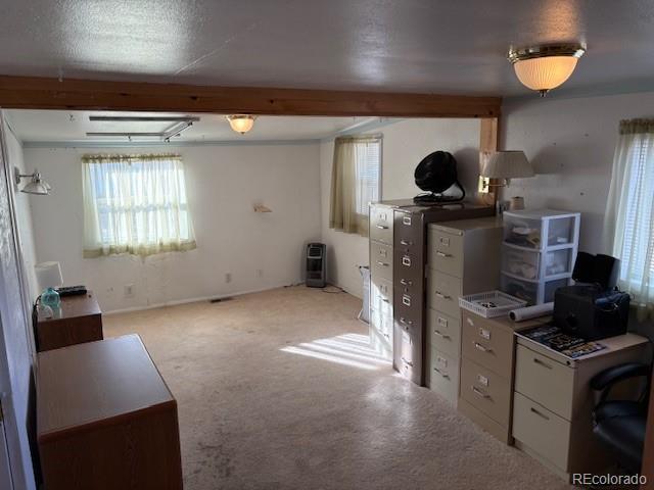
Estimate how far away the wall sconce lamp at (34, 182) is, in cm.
337.5
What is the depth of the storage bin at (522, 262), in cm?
311.5
